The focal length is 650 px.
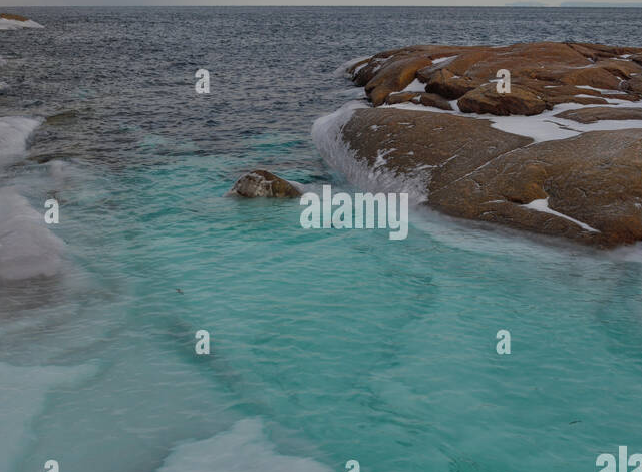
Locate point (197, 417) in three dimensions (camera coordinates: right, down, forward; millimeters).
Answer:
(-1583, 2348, 8396)

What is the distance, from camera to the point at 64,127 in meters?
27.1

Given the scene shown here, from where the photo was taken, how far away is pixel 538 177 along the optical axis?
568 inches

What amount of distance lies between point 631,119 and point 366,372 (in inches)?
453

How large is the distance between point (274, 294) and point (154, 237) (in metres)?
4.41

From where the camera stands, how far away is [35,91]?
36.6 metres

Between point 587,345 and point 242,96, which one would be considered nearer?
point 587,345

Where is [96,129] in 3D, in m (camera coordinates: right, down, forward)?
(-8.98, -4.25, 26.92)

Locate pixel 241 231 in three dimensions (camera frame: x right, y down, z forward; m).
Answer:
(-1.83, -0.08, 15.25)

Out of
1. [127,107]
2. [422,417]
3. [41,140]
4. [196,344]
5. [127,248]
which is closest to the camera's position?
[422,417]

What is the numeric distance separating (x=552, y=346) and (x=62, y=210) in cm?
1244

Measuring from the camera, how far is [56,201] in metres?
17.3

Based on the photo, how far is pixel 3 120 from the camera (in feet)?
86.8

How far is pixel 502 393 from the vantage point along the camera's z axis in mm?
8614

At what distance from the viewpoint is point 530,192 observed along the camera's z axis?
14220mm

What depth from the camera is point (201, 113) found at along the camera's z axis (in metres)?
30.3

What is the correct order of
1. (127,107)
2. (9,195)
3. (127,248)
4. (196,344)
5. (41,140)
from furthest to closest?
(127,107), (41,140), (9,195), (127,248), (196,344)

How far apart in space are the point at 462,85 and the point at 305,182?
622 centimetres

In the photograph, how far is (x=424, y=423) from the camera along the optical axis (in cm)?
817

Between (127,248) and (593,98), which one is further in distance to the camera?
(593,98)

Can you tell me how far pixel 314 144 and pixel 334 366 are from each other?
14725 mm

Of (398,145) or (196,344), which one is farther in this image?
(398,145)

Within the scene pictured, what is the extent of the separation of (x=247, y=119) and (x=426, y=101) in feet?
32.1
